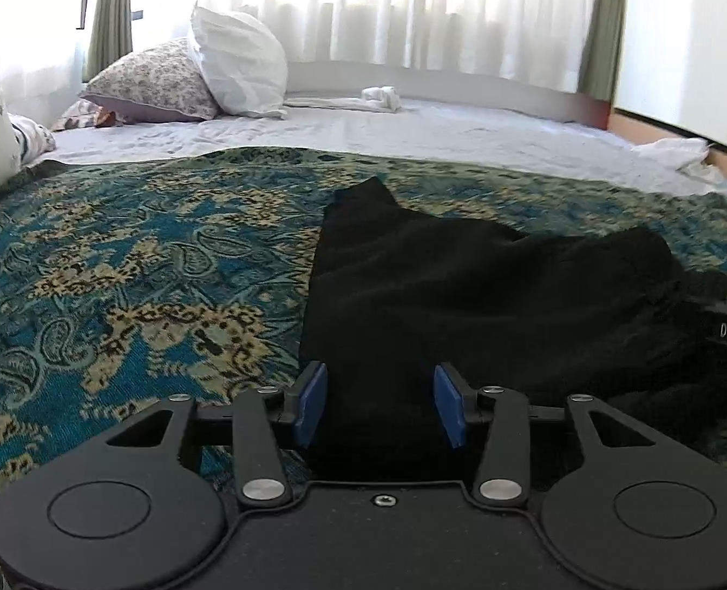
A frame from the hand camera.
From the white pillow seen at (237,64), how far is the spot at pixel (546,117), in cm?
~136.3 cm.
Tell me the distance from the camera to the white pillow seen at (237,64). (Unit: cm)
~88.3 cm.
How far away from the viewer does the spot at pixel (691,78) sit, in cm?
~90.6 cm.
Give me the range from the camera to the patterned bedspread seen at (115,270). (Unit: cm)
~27.6 cm.
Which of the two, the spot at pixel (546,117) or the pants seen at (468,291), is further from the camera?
The spot at pixel (546,117).
